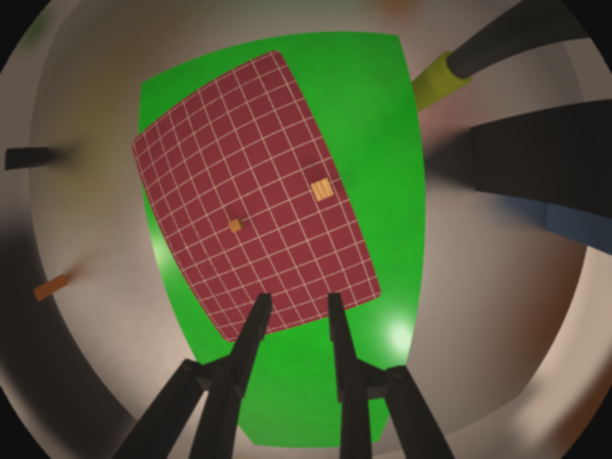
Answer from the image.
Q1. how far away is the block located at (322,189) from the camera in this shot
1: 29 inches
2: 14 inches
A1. 2: 14 inches

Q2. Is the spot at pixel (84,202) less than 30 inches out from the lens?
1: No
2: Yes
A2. 1: No

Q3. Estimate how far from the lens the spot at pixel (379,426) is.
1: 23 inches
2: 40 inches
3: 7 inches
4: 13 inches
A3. 1: 23 inches

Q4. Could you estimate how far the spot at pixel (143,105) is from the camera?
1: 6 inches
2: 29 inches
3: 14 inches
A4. 3: 14 inches

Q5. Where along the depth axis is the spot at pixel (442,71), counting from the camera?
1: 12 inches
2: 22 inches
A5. 1: 12 inches

